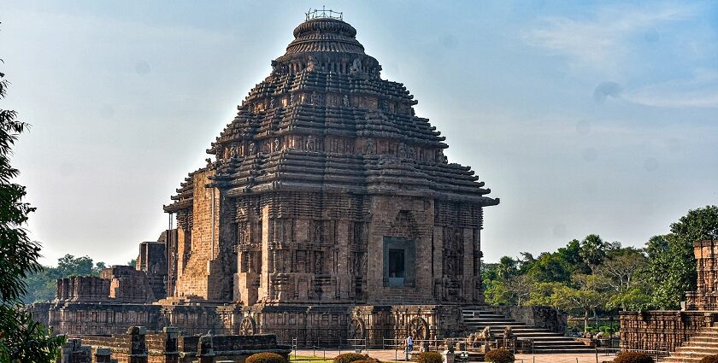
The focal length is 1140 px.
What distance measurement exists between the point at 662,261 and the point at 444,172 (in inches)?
578

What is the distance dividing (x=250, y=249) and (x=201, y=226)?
188 inches

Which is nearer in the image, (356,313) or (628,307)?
(356,313)

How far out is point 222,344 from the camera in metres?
43.7

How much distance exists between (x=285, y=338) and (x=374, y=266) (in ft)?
22.3

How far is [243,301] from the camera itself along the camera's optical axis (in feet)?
194

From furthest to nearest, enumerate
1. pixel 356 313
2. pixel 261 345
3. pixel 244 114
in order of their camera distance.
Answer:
pixel 244 114, pixel 356 313, pixel 261 345

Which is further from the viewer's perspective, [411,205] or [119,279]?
[119,279]

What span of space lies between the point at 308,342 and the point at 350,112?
46.8 feet

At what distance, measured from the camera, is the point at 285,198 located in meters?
57.3

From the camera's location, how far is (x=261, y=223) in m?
59.3

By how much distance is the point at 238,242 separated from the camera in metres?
60.9

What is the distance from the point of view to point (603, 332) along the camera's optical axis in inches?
2739

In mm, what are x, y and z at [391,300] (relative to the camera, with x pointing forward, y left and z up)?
(58844, -1649, -6113)

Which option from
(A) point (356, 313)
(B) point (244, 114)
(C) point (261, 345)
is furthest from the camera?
(B) point (244, 114)

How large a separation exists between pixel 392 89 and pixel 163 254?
1944 cm

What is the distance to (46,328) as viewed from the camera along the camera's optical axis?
6656 centimetres

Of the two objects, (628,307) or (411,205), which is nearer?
(411,205)

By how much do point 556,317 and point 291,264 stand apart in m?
13.4

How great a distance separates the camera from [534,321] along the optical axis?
56.0 m

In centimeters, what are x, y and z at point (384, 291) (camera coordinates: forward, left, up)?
(5891, -130, -568)

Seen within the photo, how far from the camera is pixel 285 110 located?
6259 centimetres

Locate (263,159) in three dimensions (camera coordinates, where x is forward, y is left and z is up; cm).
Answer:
(6053, 504, 118)
